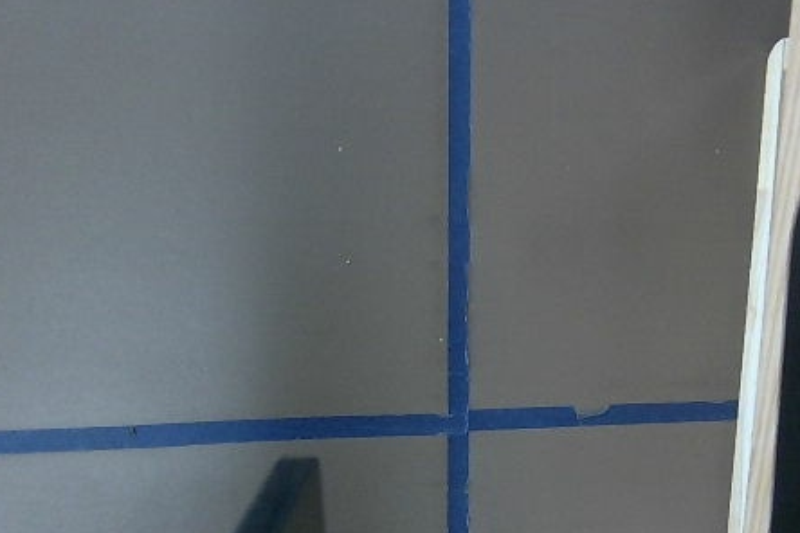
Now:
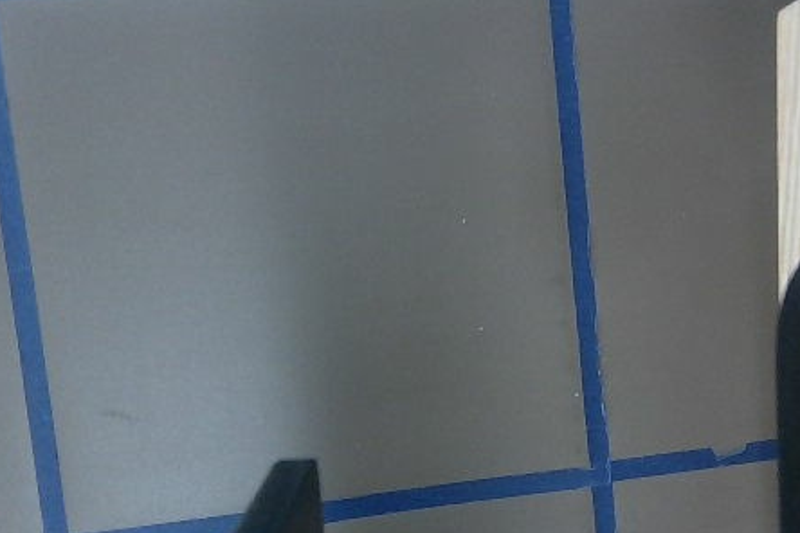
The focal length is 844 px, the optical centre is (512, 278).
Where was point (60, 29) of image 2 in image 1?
out of view
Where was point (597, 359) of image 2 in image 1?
[465, 305]
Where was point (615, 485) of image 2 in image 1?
[471, 435]
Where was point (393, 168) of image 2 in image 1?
[271, 86]
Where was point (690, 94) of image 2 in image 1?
[585, 46]
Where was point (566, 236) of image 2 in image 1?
[445, 177]
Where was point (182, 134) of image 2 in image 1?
[48, 25]
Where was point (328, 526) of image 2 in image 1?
[169, 450]
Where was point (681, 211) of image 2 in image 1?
[565, 164]
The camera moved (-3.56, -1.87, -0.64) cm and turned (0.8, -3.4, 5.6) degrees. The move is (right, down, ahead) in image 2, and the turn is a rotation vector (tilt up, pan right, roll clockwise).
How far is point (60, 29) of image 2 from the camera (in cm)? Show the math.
Same point in image 1: out of view, so can't triangulate
Estimated depth ≈ 35.1 cm
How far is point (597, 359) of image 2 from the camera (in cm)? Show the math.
Same point in image 1: (465, 305)
Lens distortion: small
Without the rotation = (465, 305) rotated by (-0.8, 3.4, -5.6) degrees = (518, 319)
Disparity in x = 518 − 597 = -79 px
Pixels from centre = 518 − 512 = 6 px
Depth = (focal length × move right − pixels from centre × move ahead) ÷ disparity = (844 × (-3.56) − 6 × (-0.64)) ÷ (-79) = (-3004.64 − (-3.84)) ÷ (-79) = -3000.8 ÷ (-79) = 38.0 cm
